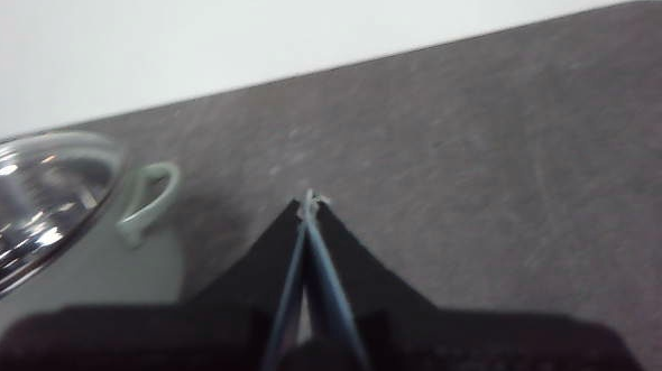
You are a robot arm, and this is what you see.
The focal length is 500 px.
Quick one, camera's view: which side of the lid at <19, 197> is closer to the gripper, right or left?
Right
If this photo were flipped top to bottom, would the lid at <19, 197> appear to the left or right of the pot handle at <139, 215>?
Left
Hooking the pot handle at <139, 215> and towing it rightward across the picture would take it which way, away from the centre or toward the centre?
Toward the centre
